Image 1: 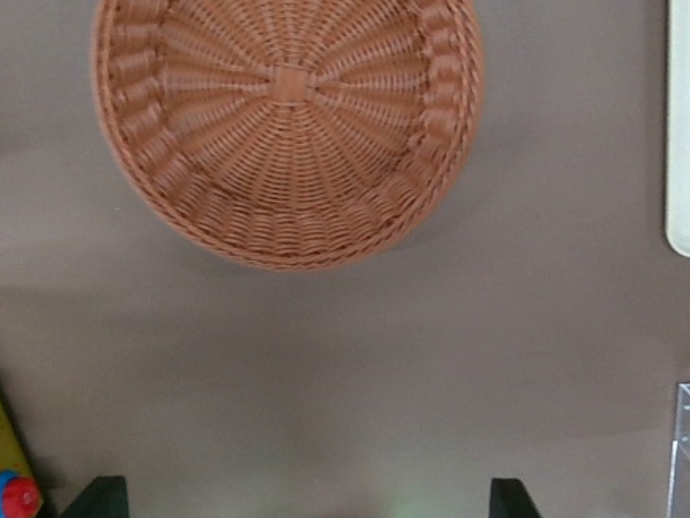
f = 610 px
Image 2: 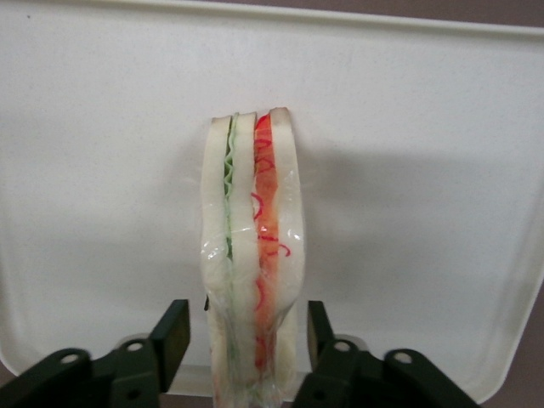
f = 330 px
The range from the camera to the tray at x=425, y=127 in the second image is 0.197 metres.
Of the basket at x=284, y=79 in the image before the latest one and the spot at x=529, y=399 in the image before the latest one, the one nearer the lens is the basket at x=284, y=79 in the image before the latest one.
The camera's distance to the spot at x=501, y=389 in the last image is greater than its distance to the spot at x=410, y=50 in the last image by 0.080 metres.
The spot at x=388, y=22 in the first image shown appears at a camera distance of 0.489 metres.
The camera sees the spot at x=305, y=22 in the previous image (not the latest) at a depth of 0.490 metres.
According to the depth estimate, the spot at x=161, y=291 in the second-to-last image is 0.589 metres from the camera.
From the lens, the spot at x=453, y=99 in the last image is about 0.192 metres away.
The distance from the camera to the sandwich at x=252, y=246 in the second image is 0.140 metres.
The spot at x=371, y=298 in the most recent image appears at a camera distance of 0.237 metres.
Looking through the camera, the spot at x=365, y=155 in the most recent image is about 0.203 metres away.
